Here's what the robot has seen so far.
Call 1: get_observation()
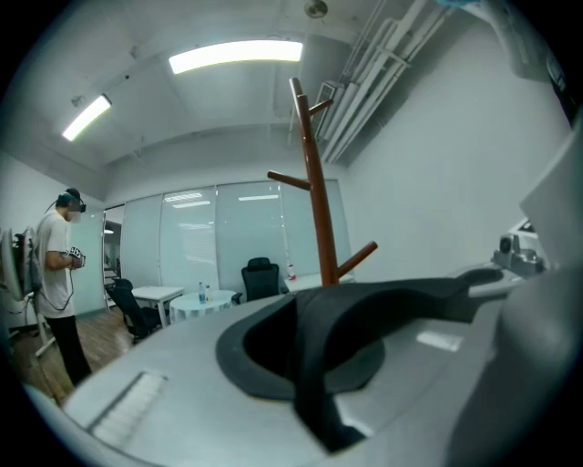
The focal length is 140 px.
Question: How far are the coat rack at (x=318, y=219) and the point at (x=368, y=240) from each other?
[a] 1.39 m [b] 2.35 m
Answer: [b]

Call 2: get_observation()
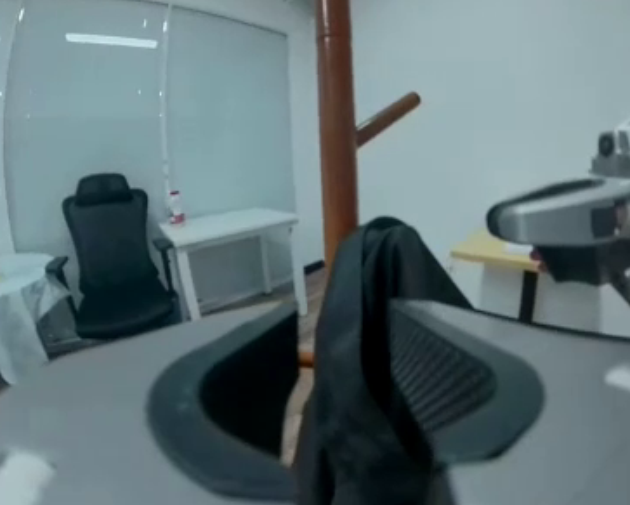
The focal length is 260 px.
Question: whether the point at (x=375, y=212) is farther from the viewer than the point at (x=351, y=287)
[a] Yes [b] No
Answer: [a]

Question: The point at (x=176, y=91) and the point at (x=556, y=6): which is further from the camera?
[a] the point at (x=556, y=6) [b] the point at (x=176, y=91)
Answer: [b]

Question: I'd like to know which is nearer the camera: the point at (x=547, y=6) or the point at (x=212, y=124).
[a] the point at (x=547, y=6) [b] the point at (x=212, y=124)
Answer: [a]

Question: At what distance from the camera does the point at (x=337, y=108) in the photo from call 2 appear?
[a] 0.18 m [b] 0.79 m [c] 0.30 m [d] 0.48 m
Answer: [a]

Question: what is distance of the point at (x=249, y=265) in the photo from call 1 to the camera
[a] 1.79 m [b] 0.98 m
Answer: [a]

